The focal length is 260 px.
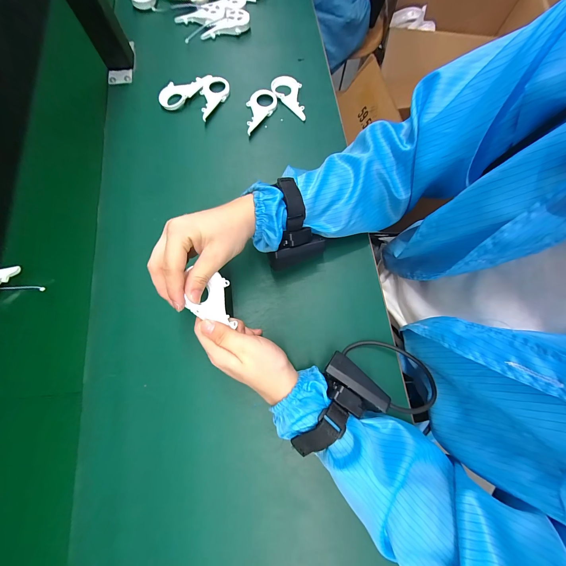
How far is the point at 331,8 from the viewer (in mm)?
771

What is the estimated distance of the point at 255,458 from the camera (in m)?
0.295

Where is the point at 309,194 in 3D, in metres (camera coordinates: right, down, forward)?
(0.030, -0.101, 0.293)

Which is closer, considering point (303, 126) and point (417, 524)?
point (417, 524)

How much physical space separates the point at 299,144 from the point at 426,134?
8.73 inches

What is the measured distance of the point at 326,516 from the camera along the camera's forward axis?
0.923 ft

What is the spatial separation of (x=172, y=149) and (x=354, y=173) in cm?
29.1

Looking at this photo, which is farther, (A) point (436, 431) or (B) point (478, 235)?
(A) point (436, 431)

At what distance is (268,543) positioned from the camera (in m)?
0.274

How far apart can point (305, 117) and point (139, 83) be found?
30.2 centimetres

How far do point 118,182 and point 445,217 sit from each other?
0.458m

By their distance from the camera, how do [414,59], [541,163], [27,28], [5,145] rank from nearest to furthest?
[541,163]
[27,28]
[5,145]
[414,59]

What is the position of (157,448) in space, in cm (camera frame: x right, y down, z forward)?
(-14.4, 19.1, 29.4)

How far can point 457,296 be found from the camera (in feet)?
0.898

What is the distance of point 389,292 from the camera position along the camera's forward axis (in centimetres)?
40.3

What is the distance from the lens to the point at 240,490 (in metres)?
0.286

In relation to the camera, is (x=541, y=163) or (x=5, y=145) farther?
(x=5, y=145)

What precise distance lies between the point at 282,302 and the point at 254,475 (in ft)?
0.661

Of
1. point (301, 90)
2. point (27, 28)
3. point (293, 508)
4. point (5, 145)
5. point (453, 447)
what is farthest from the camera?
point (5, 145)

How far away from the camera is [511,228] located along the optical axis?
0.639 feet

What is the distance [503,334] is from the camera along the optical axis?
0.621 feet

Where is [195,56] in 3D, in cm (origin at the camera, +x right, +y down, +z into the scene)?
(-16.1, -41.7, 47.1)

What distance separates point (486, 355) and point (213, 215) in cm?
26.2
